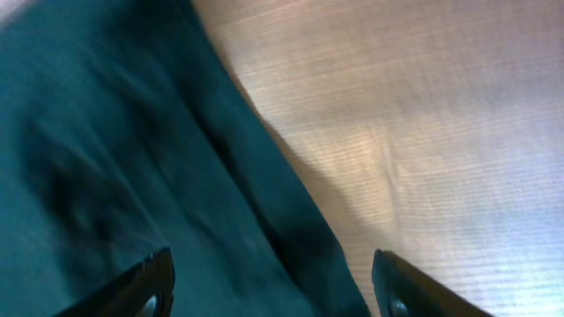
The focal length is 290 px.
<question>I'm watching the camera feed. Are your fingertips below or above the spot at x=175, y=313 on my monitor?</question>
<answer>In the 2D image, the fingertips are above the spot at x=175, y=313.</answer>
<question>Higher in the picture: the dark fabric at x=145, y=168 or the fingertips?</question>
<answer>In the picture, the dark fabric at x=145, y=168 appears higher than the fingertips.</answer>
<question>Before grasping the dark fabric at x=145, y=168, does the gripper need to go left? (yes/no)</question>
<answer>Yes</answer>
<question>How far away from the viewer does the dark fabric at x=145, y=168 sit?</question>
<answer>The camera is 16.8 cm from the dark fabric at x=145, y=168.</answer>
